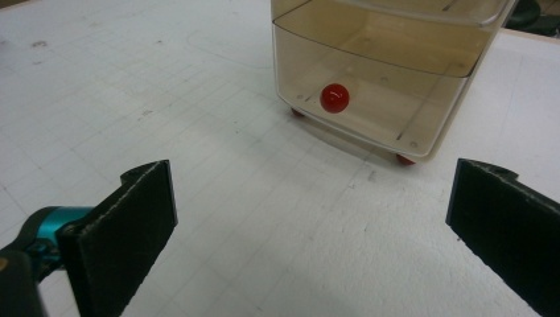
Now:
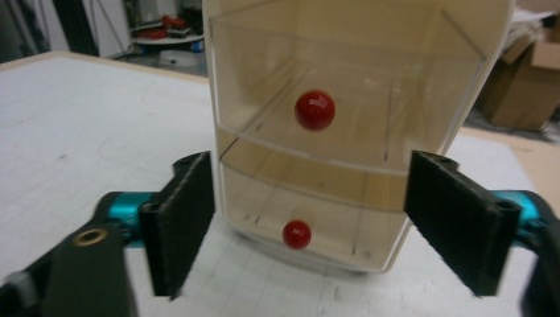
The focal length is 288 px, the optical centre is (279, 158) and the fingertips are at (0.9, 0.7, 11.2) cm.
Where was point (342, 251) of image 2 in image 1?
[386, 135]
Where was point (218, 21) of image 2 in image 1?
out of view
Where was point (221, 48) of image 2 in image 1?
out of view
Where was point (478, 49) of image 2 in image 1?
out of view
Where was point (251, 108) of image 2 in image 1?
out of view
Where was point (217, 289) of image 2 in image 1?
[260, 151]
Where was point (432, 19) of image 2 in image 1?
out of view
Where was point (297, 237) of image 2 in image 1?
[334, 98]
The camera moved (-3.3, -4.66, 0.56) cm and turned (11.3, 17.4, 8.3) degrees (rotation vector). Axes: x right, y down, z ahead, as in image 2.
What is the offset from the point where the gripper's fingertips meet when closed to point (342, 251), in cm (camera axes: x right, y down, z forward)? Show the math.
In image 1: (386, 135)
Lens distortion: small
Without the rotation = (386, 135) rotated by (-11.3, -17.4, -8.3) degrees = (294, 184)
Disparity in y = 184 - 251 = -67 px
Pixels from centre = 184 - 158 = 26 px
Depth = (focal length · move down - pixels from centre · move ahead) / disparity = (288 · (-4.66) - 26 · 0.56) / (-67) = (-1342.08 - 14.56) / (-67) = -1356.64 / (-67) = 20.2 cm
Right of the camera = (x - centre x) · depth / focal length = (342 - 279) · 20.2 / 288 = 4.4 cm
Down from the camera = (y - centre y) · depth / focal length = (251 - 158) · 20.2 / 288 = 6.5 cm
Offset = (right, down, depth) - fingertips = (4.4, 6.5, 20.2) - (0.9, 0.7, 11.2) = (3.5, 5.8, 9.0) cm
Between the fingers? no
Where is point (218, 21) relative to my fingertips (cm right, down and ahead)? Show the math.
In image 1: out of view, so can't triangulate
Estimated depth ≈ 14.5 cm
Right of the camera = (x - centre x) · depth / focal length = (218 - 279) · 14.5 / 288 = -3.1 cm
Down from the camera = (y - centre y) · depth / focal length = (21 - 158) · 14.5 / 288 = -6.9 cm
Offset = (right, down, depth) - fingertips = (-3.1, -6.9, 14.5) - (0.9, 0.7, 11.2) = (-4.0, -7.6, 3.3) cm
Between the fingers? no
